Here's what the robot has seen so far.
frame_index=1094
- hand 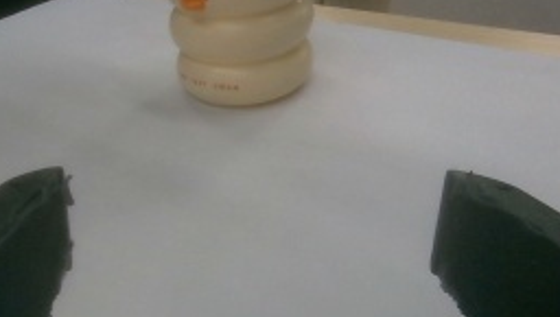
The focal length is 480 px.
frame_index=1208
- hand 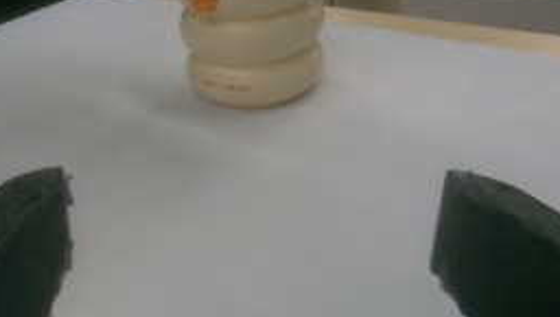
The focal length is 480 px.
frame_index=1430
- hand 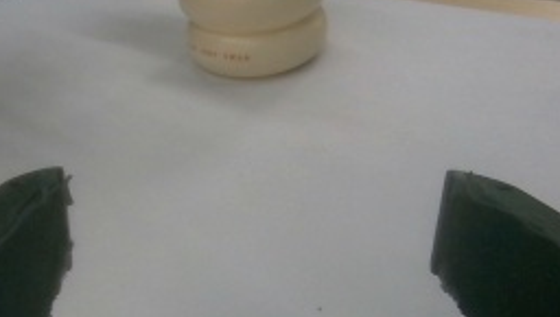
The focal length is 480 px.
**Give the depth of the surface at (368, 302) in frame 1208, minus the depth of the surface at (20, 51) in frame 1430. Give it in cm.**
-19.7

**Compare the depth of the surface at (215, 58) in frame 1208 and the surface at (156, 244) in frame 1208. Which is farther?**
surface at (215, 58) in frame 1208

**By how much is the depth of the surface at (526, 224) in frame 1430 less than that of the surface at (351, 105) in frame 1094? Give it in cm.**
25.7

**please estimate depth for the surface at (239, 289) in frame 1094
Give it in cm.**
20.9

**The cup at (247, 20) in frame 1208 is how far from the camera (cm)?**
30.4

